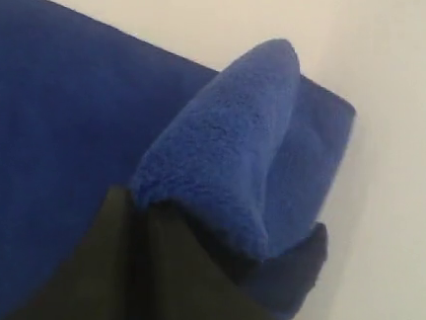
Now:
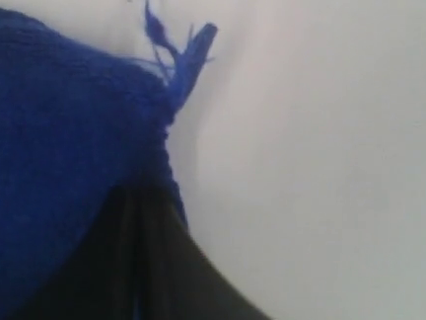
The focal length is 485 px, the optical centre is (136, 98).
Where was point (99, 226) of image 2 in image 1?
on the gripper
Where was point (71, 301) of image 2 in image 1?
on the gripper
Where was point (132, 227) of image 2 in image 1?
on the gripper
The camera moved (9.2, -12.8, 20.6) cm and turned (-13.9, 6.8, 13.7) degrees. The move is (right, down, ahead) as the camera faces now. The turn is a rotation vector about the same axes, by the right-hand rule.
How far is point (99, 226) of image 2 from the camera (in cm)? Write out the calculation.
Same point in image 1: it moves with the camera, so can't triangulate
Depth ~ 9.6 cm
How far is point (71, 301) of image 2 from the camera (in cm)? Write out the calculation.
Same point in image 1: it moves with the camera, so can't triangulate
Depth ~ 7.1 cm
